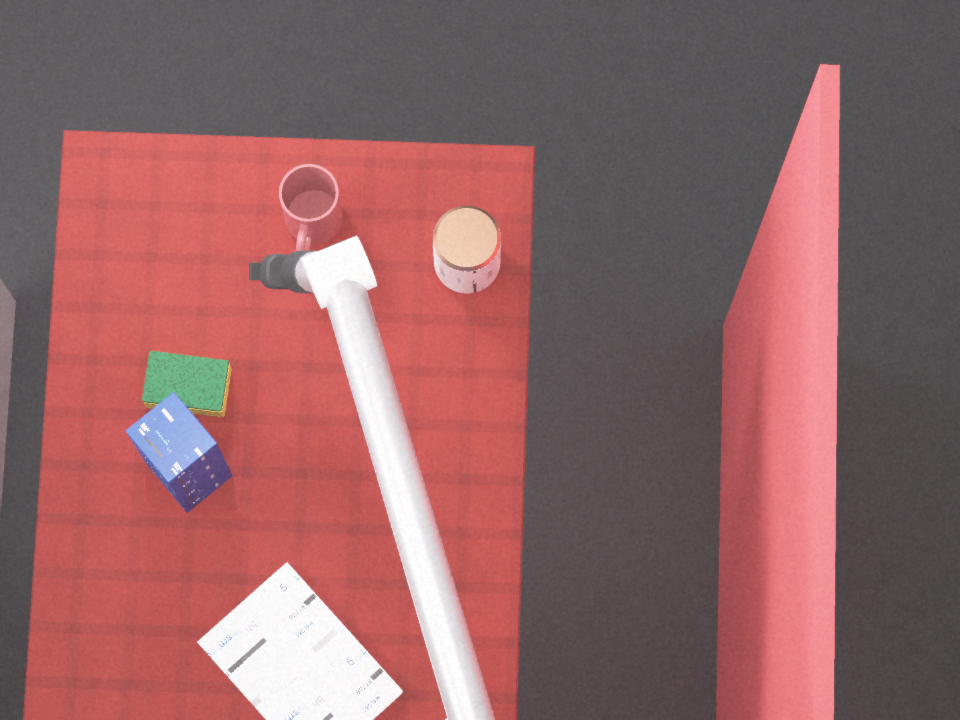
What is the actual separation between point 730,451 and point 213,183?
1.000 m

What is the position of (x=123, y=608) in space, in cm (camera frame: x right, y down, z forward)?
(-38.9, 27.1, 315.0)

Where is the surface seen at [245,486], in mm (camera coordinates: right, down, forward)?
(-258, 139, 3178)

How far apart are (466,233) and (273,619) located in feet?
1.536

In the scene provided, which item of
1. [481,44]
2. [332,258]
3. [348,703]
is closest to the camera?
[332,258]

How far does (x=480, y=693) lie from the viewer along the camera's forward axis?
274.1 cm

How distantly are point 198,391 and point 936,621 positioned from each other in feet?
4.433

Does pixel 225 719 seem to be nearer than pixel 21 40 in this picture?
Yes

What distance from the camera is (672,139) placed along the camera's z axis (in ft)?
13.815

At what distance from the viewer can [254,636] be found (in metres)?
3.126

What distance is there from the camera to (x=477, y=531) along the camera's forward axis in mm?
3168

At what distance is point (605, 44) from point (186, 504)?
4.492 ft

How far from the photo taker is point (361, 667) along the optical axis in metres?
3.119

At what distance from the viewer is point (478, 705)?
273.3 cm

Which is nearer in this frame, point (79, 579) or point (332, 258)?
point (332, 258)

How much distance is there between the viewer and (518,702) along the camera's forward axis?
403.7cm

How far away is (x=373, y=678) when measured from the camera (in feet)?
10.225
